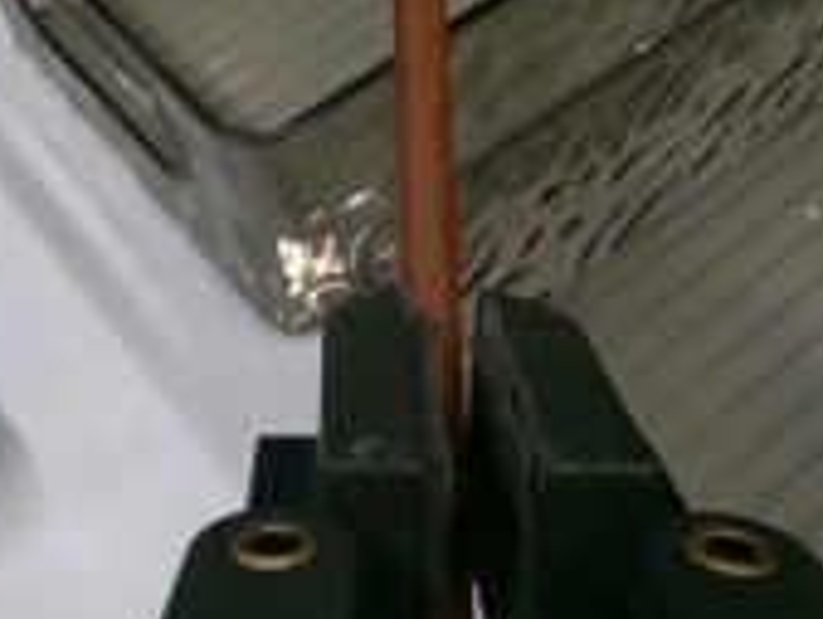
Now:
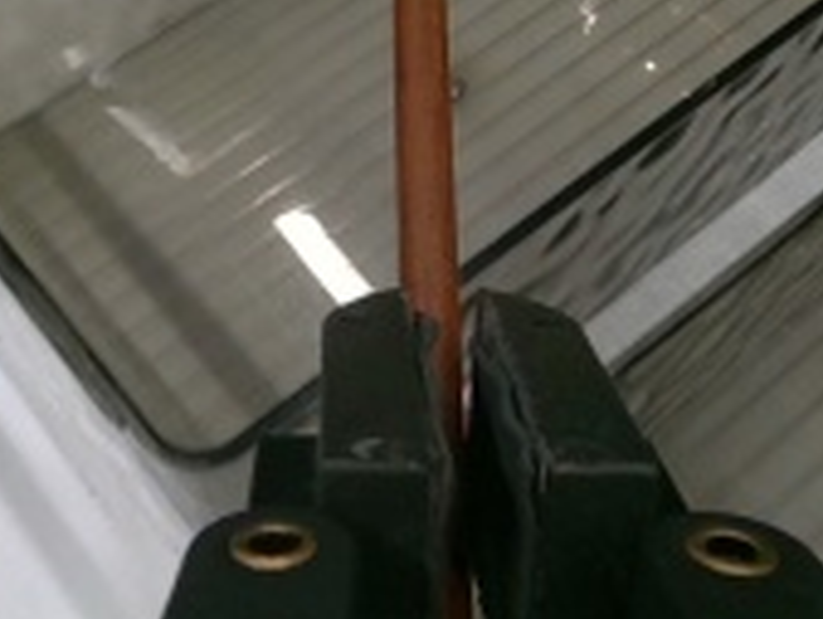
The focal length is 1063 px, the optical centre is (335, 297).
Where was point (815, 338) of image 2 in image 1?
[793, 148]
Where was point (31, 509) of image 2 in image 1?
[99, 283]
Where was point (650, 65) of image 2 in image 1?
out of view
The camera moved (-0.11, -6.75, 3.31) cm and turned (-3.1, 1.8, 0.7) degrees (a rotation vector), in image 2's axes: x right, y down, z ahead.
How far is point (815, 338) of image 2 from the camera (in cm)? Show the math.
Match in image 1: (793, 148)
Lens distortion: small
With the camera's turn undone = (793, 148) rotated by (3.1, -1.8, -0.7) degrees = (756, 86)
Parallax in y = 86 - 338 = -252 px
Pixels from centre = 86 - 297 = -211 px
Depth = (focal length * move down - pixels from centre * move ahead) / parallax = (1063 * (-6.75) - (-211) * 3.31) / (-252) = (-7175.25 - (-698.41)) / (-252) = -6476.84 / (-252) = 25.7 cm
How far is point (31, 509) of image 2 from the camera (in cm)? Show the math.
Match in image 1: (99, 283)
Lens distortion: small
With the camera's turn undone = (99, 283) rotated by (3.1, -1.8, -0.7) degrees = (63, 228)
Parallax in y = 228 - 509 = -281 px
Pixels from centre = 228 - 297 = -69 px
Depth = (focal length * move down - pixels from centre * move ahead) / parallax = (1063 * (-6.75) - (-69) * 3.31) / (-281) = (-7175.25 - (-228.39)) / (-281) = -6946.86 / (-281) = 24.7 cm
